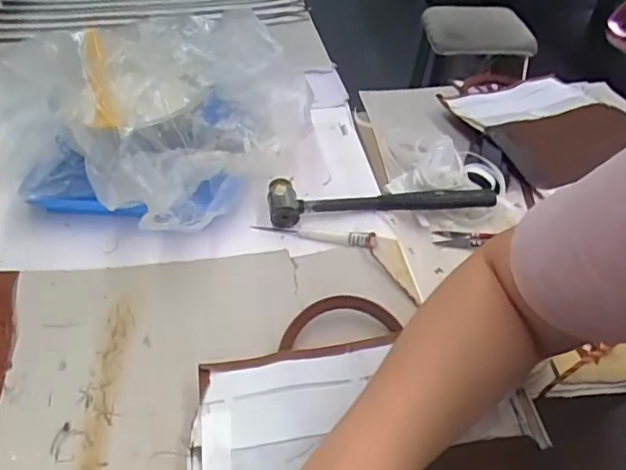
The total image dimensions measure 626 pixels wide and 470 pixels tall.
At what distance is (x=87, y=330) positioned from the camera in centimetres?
47.9

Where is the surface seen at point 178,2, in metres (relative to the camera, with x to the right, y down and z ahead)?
(-0.282, -0.488, 1.160)

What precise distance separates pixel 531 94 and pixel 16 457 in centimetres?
75.4

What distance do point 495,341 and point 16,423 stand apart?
13.75 inches

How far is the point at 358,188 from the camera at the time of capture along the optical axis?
665 millimetres

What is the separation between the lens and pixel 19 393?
17.05 inches

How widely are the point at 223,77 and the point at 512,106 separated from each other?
43.1cm

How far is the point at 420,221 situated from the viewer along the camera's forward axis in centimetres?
58.7

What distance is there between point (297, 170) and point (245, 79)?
0.120 m

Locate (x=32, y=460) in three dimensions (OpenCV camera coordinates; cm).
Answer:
(-19.8, 15.9, 39.0)

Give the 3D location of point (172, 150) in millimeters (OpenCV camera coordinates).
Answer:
(-135, -81, 530)

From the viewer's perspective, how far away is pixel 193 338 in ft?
1.561

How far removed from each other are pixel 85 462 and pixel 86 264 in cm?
21.8

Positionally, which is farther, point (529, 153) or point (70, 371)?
point (529, 153)

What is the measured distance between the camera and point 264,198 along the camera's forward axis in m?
0.592

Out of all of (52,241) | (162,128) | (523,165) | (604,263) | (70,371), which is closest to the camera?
(604,263)

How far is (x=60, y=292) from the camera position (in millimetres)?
504

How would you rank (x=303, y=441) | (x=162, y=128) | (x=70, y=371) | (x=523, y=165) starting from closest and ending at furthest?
(x=303, y=441)
(x=70, y=371)
(x=162, y=128)
(x=523, y=165)

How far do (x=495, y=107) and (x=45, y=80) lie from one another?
55.6 cm

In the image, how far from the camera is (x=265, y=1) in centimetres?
110.7

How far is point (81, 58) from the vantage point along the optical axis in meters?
0.486

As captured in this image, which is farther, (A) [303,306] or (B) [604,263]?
(A) [303,306]
